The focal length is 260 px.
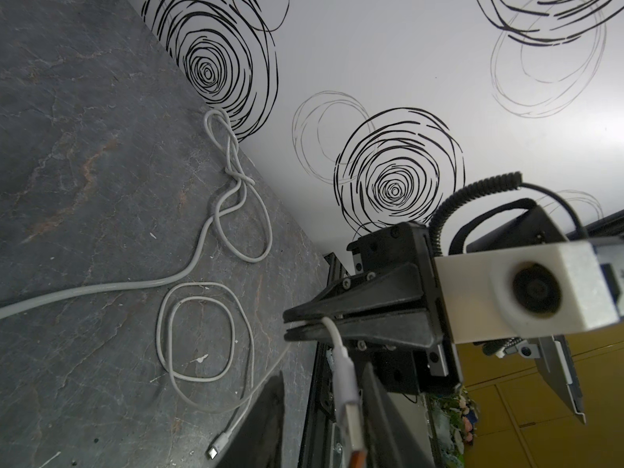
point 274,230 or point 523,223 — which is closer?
point 523,223

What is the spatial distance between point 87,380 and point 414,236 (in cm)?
27.8

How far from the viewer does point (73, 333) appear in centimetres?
22.9

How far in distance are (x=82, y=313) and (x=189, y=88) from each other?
468mm

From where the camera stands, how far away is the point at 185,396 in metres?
0.28

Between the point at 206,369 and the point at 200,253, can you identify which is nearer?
the point at 206,369

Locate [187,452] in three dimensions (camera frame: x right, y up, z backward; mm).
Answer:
(-117, -195, -254)

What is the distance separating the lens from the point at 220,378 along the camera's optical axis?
0.32m

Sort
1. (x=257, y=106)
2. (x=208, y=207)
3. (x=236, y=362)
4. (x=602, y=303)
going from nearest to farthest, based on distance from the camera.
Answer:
1. (x=602, y=303)
2. (x=236, y=362)
3. (x=208, y=207)
4. (x=257, y=106)

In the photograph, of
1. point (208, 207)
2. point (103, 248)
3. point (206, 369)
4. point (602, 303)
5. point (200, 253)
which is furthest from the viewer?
point (208, 207)

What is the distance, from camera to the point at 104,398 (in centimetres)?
22.5

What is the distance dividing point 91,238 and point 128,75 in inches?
11.42

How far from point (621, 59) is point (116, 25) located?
92.3cm

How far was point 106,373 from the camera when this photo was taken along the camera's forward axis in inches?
9.22

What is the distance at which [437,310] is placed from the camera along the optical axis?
0.16 meters

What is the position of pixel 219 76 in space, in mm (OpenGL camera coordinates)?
(-207, 334, -611)

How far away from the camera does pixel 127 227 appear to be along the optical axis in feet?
1.02

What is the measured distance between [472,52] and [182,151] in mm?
581

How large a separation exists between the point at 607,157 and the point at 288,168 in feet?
2.35

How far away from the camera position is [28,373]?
0.651 ft

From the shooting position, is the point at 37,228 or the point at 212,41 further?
the point at 212,41

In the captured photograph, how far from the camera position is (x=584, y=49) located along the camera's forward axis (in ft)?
1.61

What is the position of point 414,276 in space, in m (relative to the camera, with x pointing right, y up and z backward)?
(0.061, -0.023, -0.154)
